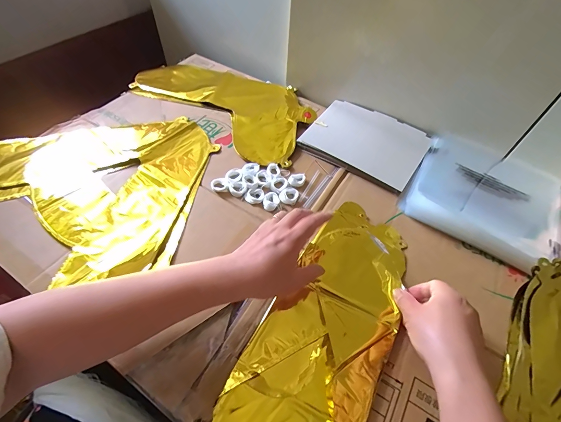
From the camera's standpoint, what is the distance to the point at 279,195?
47.7cm

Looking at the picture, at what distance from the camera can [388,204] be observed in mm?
489

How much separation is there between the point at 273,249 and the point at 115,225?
25.1 cm

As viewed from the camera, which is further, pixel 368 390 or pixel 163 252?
pixel 163 252

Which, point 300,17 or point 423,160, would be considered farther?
point 300,17

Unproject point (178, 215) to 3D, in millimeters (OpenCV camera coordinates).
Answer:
(-152, 7, 446)

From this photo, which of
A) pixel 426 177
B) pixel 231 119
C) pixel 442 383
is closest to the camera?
pixel 442 383

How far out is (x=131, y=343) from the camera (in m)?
0.296

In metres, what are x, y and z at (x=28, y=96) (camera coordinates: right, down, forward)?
(-0.675, -0.305, 0.800)

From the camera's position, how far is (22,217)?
1.428ft

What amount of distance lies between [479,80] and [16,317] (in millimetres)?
788

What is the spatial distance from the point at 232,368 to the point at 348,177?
0.346 meters

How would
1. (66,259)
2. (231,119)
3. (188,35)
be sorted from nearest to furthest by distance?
(66,259) < (231,119) < (188,35)

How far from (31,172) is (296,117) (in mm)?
462

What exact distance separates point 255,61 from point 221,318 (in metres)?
1.151

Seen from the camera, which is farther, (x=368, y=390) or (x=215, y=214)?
(x=215, y=214)

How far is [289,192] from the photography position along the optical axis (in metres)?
0.483

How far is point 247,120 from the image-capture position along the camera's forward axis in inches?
23.09

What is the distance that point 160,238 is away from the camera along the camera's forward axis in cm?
42.0

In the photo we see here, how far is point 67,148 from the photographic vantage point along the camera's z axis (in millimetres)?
513

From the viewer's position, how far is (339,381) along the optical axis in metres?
0.321

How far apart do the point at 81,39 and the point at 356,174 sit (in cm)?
86.5

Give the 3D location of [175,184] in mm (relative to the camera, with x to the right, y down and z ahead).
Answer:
(-165, -42, 470)
